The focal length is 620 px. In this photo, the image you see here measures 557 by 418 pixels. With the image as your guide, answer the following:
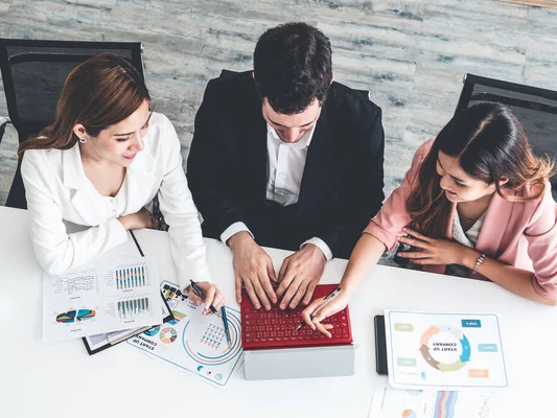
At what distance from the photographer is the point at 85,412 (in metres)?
1.50

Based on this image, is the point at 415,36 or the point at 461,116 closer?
the point at 461,116

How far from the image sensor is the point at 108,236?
5.73 feet

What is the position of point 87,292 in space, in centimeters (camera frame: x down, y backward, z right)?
(22, -168, -52)

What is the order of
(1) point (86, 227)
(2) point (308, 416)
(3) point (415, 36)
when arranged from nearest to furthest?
(2) point (308, 416) < (1) point (86, 227) < (3) point (415, 36)

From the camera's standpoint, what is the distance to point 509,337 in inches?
63.8

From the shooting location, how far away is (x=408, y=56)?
11.1 ft

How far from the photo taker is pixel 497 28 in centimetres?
352

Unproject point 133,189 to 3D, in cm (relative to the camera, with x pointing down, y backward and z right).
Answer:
(-6, -185, -43)

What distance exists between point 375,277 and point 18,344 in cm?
96

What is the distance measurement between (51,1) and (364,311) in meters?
2.86

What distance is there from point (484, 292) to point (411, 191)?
1.13 ft

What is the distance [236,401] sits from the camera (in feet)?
4.98

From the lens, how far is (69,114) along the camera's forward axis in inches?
62.5

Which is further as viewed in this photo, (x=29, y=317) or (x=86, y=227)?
(x=86, y=227)

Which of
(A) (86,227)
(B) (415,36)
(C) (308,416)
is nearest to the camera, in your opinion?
(C) (308,416)

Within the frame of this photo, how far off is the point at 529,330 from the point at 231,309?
79 centimetres

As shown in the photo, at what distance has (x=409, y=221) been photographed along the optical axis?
1.84m

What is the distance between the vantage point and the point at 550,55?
3402 mm

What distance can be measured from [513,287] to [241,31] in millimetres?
2293

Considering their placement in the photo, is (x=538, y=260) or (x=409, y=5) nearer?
(x=538, y=260)

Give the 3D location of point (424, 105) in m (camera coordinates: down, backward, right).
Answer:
(-0.53, -3.19, 0.75)

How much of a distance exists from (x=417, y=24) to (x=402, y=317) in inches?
91.6
